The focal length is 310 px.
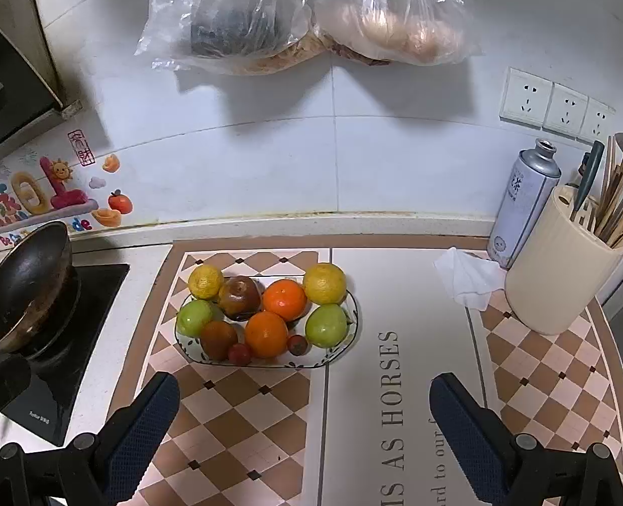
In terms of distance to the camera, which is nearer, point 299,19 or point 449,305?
point 299,19

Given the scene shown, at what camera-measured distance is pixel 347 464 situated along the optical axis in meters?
0.307

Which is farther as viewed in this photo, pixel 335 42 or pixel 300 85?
pixel 300 85

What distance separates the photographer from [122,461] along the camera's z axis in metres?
0.059

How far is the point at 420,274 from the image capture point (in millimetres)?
505

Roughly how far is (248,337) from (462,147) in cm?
43.9

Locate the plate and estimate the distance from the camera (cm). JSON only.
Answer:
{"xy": [341, 348], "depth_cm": 39.4}

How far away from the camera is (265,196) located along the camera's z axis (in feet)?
1.789

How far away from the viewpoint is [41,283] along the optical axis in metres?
0.478

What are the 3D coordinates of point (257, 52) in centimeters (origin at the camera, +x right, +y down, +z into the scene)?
(-5.7, -22.5, 29.0)

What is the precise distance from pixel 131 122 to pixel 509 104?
1.980ft

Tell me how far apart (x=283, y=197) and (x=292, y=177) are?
0.155 ft

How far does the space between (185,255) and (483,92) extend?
602mm

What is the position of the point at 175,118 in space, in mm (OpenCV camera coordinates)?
(-213, -220, 430)

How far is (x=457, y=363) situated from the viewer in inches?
15.22

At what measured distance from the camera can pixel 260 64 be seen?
33.3 centimetres

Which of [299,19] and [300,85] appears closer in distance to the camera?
[299,19]

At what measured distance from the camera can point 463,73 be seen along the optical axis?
0.353 m
